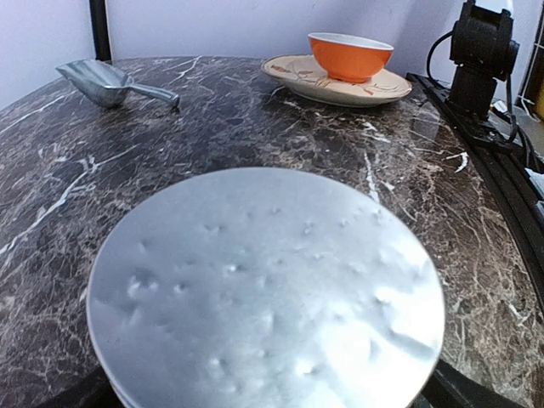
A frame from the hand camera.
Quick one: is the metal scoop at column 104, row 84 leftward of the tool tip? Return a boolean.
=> true
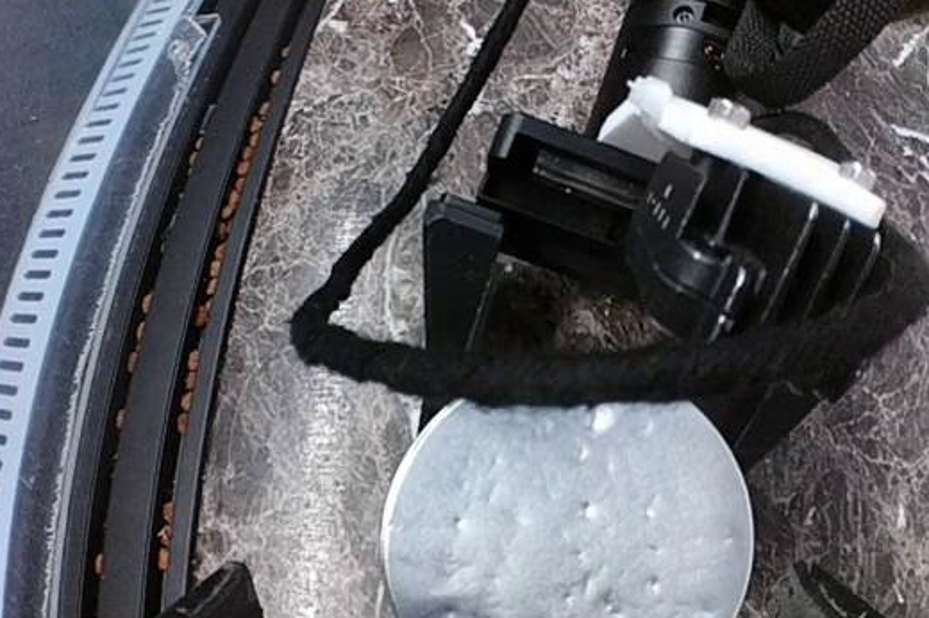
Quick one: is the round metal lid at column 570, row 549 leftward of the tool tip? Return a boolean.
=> false
